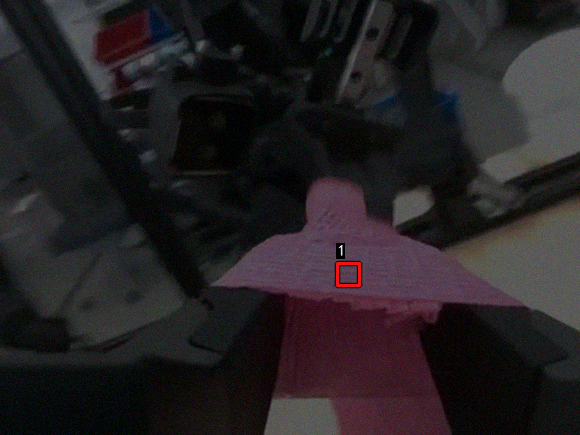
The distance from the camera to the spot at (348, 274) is 9 centimeters.
